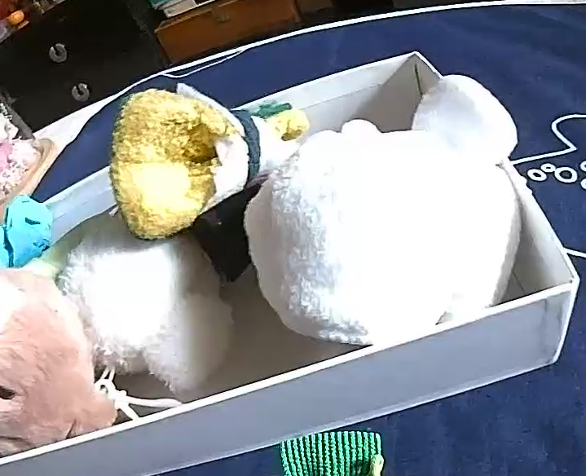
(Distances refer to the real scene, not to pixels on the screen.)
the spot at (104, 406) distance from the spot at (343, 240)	12 cm
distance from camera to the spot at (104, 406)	18 cm
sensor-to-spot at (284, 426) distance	17 cm
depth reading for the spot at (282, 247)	15 cm
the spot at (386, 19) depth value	41 cm
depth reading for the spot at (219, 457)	18 cm
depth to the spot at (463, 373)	16 cm
